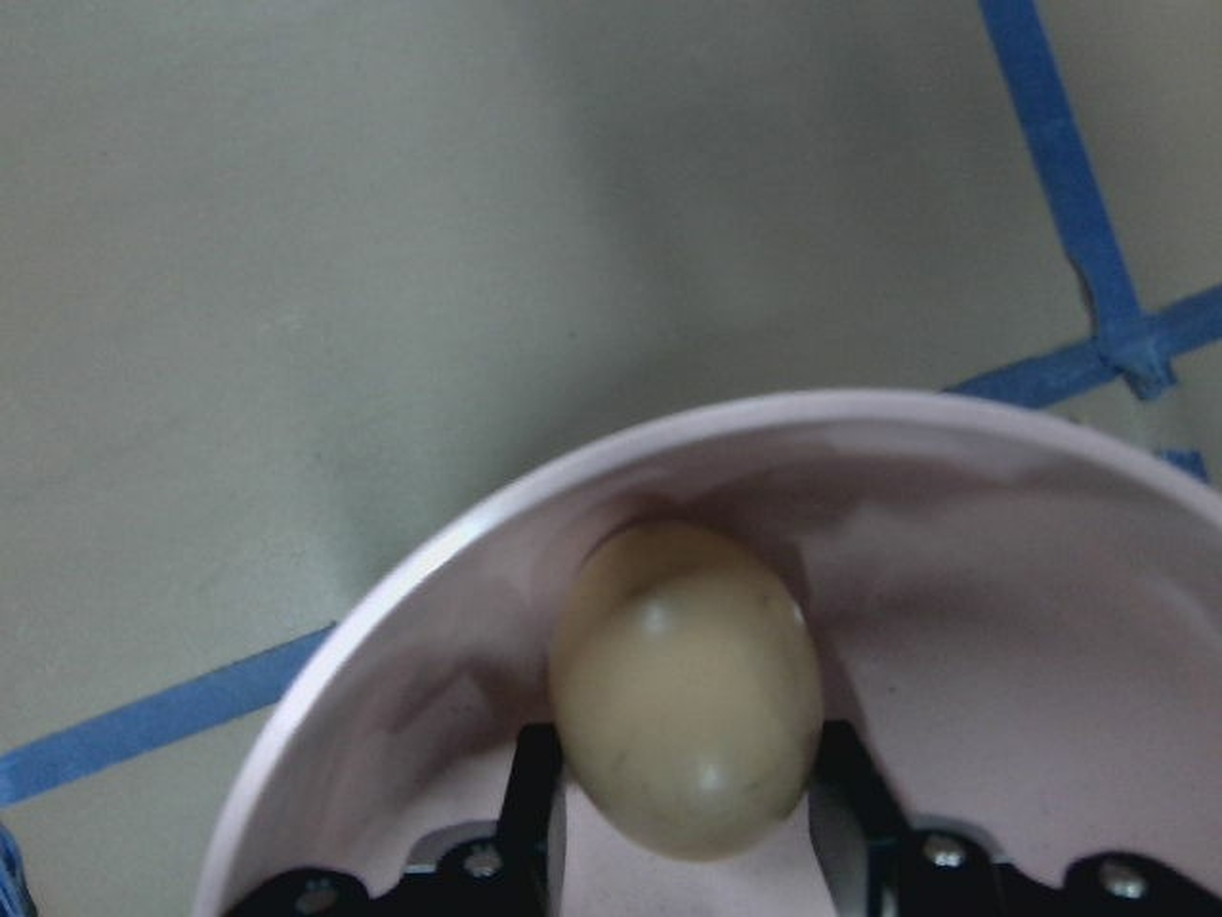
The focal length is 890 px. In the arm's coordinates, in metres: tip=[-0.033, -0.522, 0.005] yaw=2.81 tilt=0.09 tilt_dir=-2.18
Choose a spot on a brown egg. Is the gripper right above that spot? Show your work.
Brown egg: pixel (688, 690)
Where the gripper would land: (684, 779)
Offset right in the picture ≈ -0.001 m
Offset up in the picture ≈ 0.023 m
Picture right, in the arm's axes = (cos(yaw), sin(yaw)) = (cos(2.81), sin(2.81)) = (-0.946, 0.326)
Picture up, in the arm's axes = (-sin(yaw), cos(yaw)) = (-0.326, -0.946)
Move = offset right · picture right + offset up · picture up = -0.001 · (-0.946, 0.326) + 0.023 · (-0.326, -0.946) = (-0.007, -0.022) m
New position = tip + move = (-0.033, -0.522) + (-0.007, -0.022) = (-0.040, -0.544) m
Length of the move = √((-0.007)² + (-0.022)²) = 0.023 m
Lined up (within 0.02 m)? 0.023 ≥ 0.02, so no
